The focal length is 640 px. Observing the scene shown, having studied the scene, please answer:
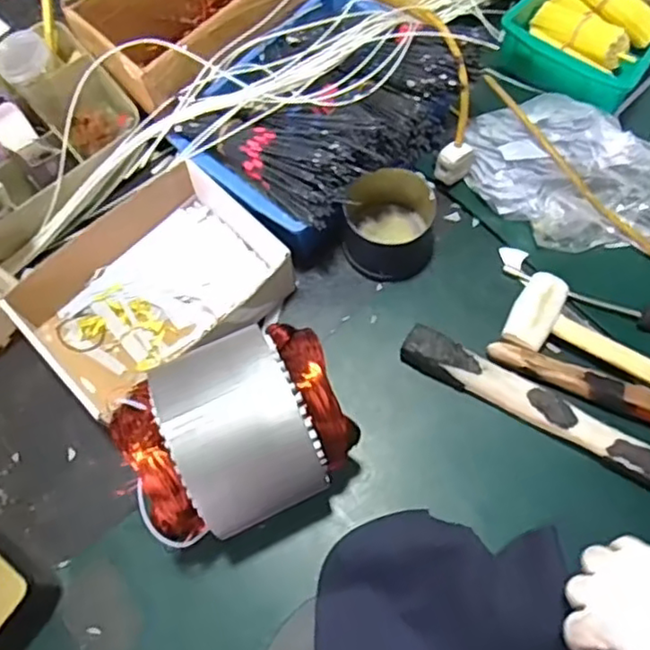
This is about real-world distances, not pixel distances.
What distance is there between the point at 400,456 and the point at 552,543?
0.530 ft

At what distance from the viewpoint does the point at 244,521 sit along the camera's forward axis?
1.731 ft

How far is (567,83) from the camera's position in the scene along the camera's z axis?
2.575ft

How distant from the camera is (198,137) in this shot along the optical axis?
0.693 meters

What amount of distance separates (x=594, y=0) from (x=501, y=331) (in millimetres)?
488

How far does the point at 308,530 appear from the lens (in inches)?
24.41

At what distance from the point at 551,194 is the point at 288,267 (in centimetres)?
32.0

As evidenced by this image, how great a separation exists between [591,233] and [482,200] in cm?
12.9

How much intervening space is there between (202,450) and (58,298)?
0.314 metres

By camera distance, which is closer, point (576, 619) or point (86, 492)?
point (576, 619)

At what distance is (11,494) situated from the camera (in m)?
0.652

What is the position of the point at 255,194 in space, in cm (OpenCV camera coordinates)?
(-7.4, -14.0, 68.2)

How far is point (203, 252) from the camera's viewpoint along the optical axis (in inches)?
29.17

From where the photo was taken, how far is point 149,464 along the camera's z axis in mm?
504

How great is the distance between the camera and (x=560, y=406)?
62.2cm

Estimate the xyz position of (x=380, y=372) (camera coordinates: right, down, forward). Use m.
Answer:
(0.059, 0.050, 0.681)

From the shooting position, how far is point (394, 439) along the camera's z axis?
65.7 cm

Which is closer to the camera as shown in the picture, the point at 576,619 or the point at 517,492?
the point at 576,619

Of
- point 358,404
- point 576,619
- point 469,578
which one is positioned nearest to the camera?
point 576,619

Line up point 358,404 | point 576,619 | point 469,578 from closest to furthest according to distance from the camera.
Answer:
1. point 576,619
2. point 469,578
3. point 358,404

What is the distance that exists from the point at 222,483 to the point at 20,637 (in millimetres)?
259

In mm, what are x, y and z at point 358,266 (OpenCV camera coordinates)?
(38, -66, 724)

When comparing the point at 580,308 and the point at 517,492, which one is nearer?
the point at 517,492
